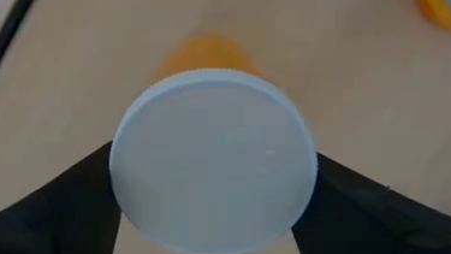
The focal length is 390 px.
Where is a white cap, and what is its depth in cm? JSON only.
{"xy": [213, 164], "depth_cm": 8.0}
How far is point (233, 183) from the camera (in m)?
0.081
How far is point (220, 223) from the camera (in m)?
0.084
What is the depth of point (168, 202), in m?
0.084
